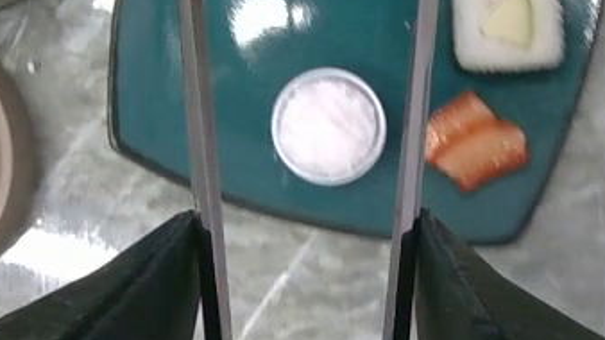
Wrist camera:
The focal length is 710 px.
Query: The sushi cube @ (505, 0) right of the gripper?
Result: Yes.
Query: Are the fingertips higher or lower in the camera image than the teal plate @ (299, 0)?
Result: Lower.
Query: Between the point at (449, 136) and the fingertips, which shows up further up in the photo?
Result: The point at (449, 136).
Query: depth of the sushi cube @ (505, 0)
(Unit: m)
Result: 0.260
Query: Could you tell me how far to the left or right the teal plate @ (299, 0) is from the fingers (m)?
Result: left: 0.008
